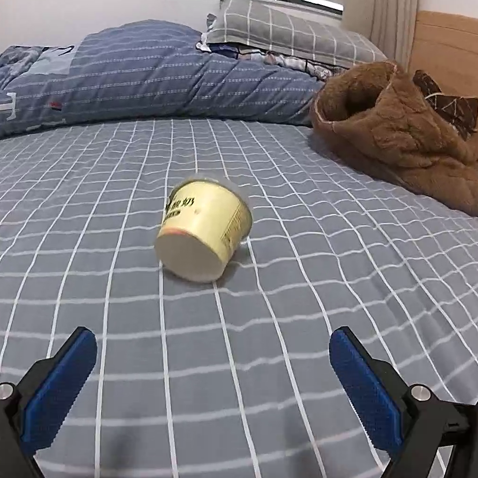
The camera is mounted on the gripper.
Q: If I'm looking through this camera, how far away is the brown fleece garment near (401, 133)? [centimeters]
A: Estimated at 43.1 cm.
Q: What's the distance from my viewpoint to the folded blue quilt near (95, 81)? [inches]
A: Roughly 25.1 in from the viewpoint.
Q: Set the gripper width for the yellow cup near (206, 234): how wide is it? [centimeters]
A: 7.4 cm or so.
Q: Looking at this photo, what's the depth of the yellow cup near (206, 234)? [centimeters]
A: Its depth is about 23.2 cm.
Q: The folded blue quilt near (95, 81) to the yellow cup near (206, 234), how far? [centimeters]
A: About 67.8 cm apart.
